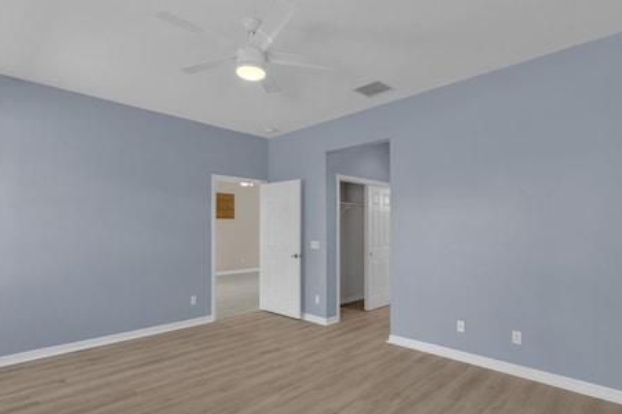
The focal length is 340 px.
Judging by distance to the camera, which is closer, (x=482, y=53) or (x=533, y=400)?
(x=533, y=400)

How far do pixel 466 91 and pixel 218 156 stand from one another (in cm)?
358

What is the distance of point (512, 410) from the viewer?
2475 mm

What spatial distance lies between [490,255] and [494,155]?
3.32ft

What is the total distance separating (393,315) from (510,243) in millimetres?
1590

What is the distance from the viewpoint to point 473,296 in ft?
11.2

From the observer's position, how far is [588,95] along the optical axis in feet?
9.37

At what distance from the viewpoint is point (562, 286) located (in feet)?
9.40

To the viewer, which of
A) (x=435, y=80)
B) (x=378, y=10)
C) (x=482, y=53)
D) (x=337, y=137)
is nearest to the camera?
(x=378, y=10)

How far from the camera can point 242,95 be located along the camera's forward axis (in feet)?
13.7

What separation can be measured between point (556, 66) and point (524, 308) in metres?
2.21

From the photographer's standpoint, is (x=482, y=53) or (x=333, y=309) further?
(x=333, y=309)

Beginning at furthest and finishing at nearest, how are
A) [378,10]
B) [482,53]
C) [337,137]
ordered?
[337,137] → [482,53] → [378,10]

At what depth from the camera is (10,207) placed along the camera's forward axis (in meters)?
3.69

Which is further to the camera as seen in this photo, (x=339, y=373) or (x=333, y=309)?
(x=333, y=309)

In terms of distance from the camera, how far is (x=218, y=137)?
5.42 metres

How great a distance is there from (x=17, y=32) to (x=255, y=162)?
132 inches

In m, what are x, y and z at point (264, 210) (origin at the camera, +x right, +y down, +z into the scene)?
(-0.78, 0.08, 5.87)

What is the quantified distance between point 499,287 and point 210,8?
345 cm

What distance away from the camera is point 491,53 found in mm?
3100

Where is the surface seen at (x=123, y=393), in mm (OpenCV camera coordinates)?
(-1606, 1617, 2901)

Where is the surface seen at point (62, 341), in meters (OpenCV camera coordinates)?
(-2.81, 1.54, 3.89)

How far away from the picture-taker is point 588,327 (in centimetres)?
270
